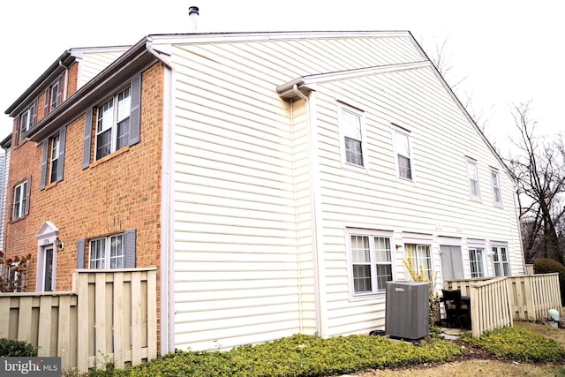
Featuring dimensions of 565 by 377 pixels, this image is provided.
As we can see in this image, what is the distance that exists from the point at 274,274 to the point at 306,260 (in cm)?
81

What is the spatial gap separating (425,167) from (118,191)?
8.74 m

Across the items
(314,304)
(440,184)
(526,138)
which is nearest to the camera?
(314,304)

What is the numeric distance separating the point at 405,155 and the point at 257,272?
6.17m

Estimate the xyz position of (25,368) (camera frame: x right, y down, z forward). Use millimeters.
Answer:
(-2898, 2028, 4988)

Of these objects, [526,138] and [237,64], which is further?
[526,138]

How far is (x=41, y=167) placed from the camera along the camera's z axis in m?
12.5

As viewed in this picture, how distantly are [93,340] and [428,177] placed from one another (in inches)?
402

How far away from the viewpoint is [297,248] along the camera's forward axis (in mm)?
9281

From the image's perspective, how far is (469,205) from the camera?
15.0 meters

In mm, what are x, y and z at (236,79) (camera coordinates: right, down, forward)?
(-932, -2201, 8906)

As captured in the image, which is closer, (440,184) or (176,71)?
(176,71)

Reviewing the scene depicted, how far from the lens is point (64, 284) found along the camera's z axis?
10.0 meters

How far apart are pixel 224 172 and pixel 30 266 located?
7.48 meters

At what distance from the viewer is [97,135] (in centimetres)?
972

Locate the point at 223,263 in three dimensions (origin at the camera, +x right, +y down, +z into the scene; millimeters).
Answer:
(-1043, 1333, 7871)

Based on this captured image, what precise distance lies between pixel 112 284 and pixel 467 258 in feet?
37.5

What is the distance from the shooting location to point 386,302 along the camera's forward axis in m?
9.24

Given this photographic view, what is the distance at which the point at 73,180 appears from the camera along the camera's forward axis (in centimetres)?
1028

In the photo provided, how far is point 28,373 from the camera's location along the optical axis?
5020 mm

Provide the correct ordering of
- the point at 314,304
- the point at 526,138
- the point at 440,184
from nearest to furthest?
the point at 314,304, the point at 440,184, the point at 526,138

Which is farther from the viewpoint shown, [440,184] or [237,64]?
[440,184]

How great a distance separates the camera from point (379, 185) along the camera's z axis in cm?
1099
